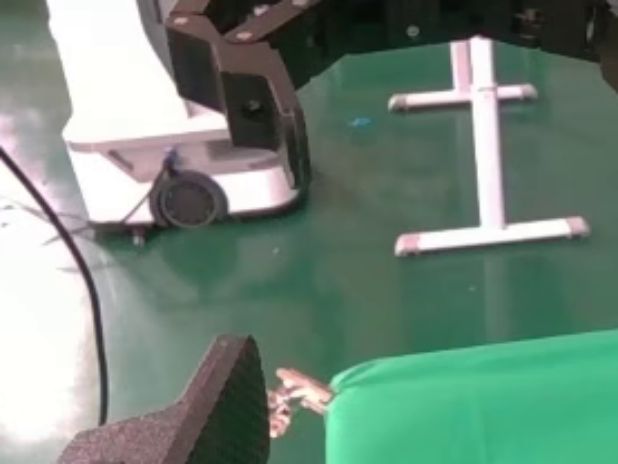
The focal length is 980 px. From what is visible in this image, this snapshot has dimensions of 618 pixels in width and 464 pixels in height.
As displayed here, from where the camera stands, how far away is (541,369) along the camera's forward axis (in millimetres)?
928

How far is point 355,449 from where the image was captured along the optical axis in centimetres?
86.4

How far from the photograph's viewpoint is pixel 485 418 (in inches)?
34.43

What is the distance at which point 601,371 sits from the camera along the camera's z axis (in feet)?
2.982

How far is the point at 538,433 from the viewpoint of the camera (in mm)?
846
